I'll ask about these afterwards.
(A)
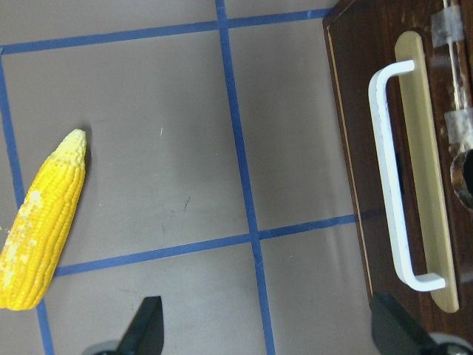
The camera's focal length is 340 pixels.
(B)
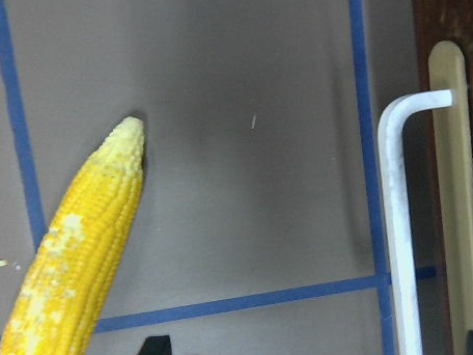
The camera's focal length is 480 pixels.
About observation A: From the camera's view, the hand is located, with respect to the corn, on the right.
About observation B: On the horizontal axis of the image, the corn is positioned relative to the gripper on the left.
